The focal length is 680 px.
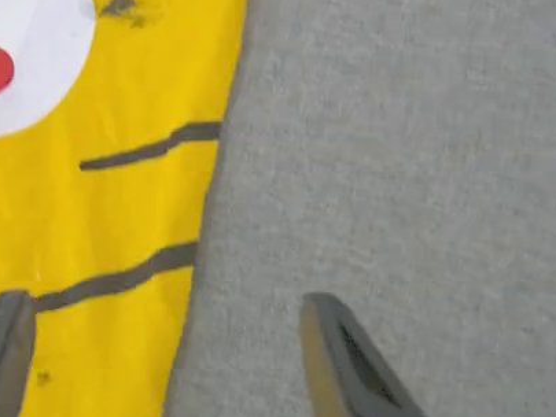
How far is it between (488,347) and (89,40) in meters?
0.167

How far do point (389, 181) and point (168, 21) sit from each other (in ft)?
0.321

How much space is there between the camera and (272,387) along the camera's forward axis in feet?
0.660

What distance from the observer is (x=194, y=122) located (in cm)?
23.1

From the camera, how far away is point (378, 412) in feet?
0.279

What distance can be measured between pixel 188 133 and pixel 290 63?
0.146 ft

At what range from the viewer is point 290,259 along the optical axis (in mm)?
215

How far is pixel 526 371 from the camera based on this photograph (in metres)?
0.209

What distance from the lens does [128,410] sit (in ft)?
0.639

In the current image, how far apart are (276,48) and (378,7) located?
0.041 meters

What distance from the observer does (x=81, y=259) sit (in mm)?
209

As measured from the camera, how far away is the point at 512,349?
0.692ft

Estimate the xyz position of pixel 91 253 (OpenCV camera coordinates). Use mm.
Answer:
(-59, 14, 211)

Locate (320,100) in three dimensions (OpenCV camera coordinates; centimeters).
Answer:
(1.4, -3.6, 23.7)

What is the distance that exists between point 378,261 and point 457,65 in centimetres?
7.8

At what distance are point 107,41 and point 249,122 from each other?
2.40 inches

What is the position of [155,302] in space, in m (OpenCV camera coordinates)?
(-0.038, 0.029, 0.207)

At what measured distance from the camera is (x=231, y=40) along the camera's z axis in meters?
0.245
